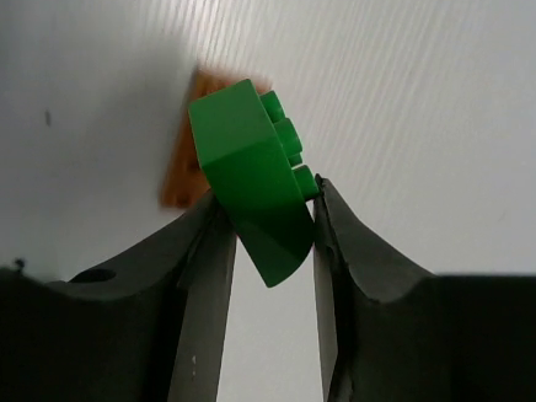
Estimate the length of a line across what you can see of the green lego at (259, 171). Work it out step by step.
True size ≈ 5.3 cm
Edges: (221, 91), (302, 261)
Size in the image = √((302 − 221)² + (261 − 91)²) = 188 px
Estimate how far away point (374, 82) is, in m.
0.230
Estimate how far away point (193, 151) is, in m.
0.200
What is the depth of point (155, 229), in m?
0.214
